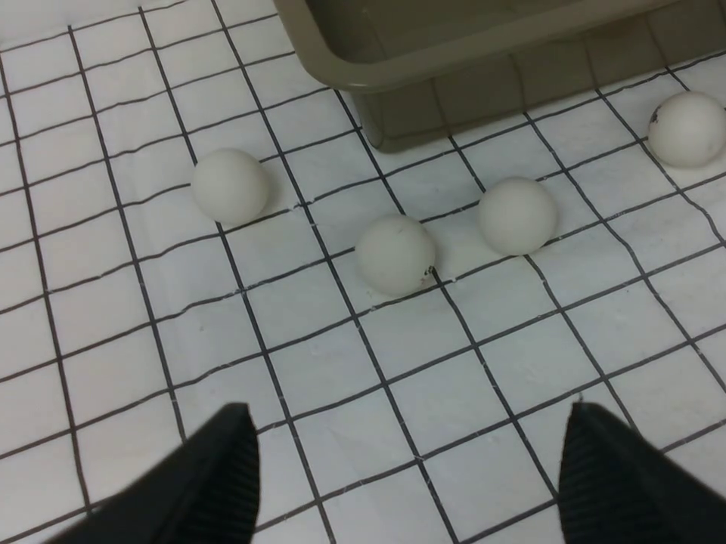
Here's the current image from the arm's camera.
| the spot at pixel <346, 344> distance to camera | 0.341 m. |
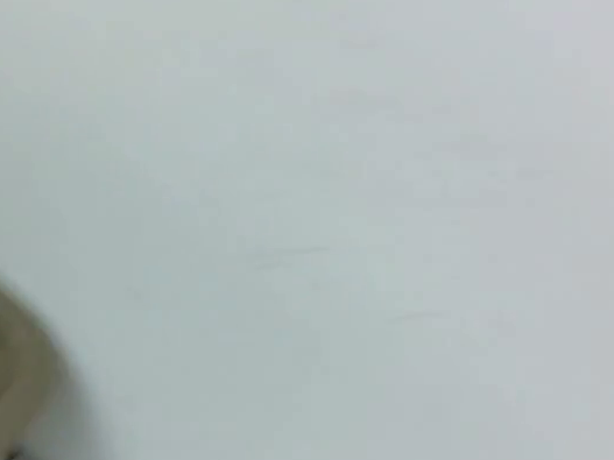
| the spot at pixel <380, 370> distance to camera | 0.371 m. |
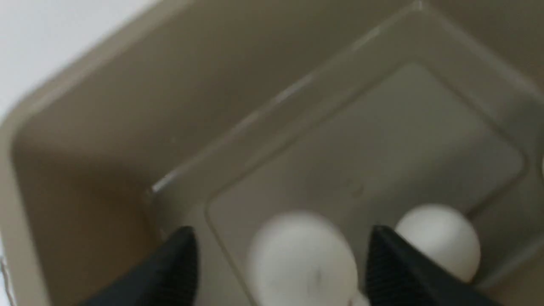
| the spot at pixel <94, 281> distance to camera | 0.181 m. |
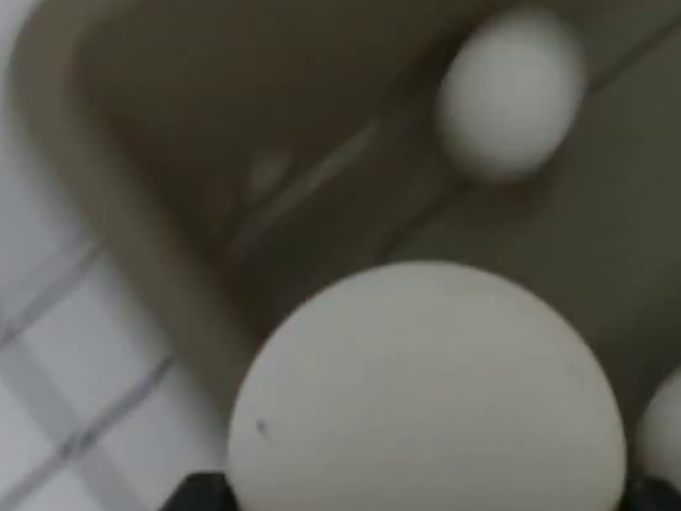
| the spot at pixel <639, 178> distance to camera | 0.335 m. |
